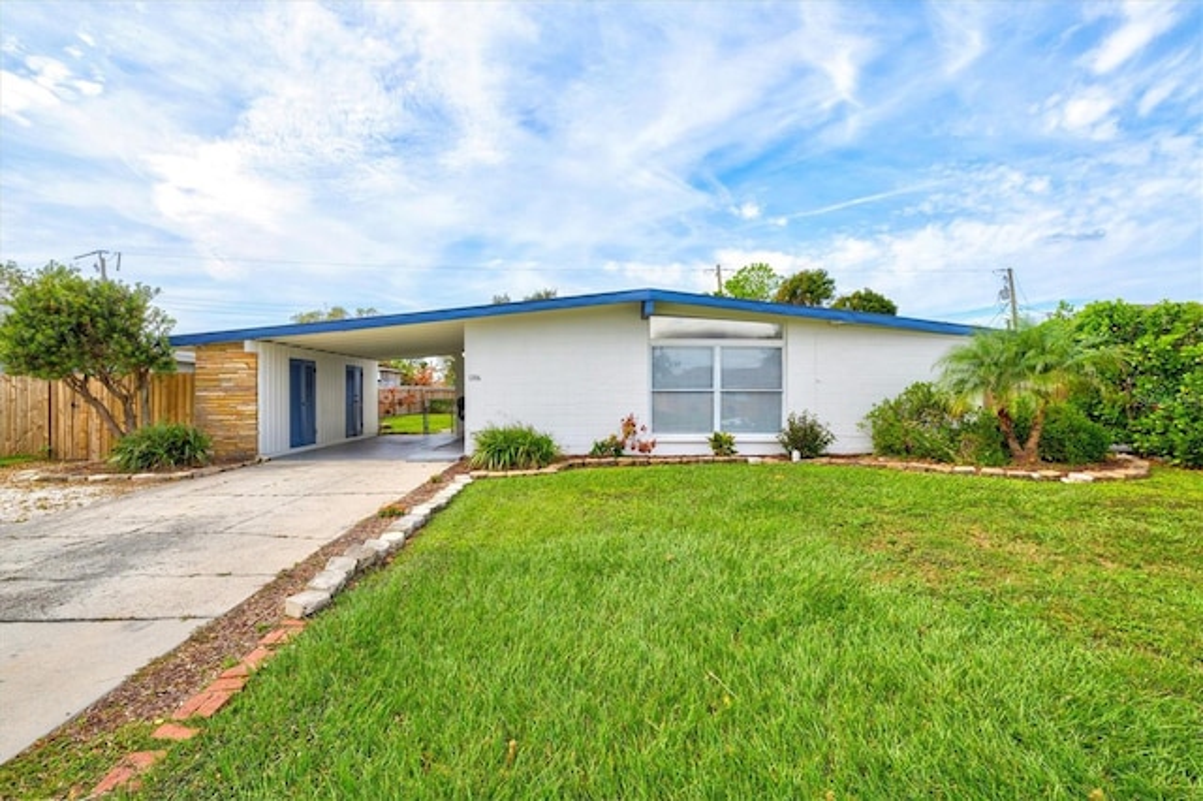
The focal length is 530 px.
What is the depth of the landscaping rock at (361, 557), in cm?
387.9
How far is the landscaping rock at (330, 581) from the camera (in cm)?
338.5
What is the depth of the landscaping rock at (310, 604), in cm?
303.7
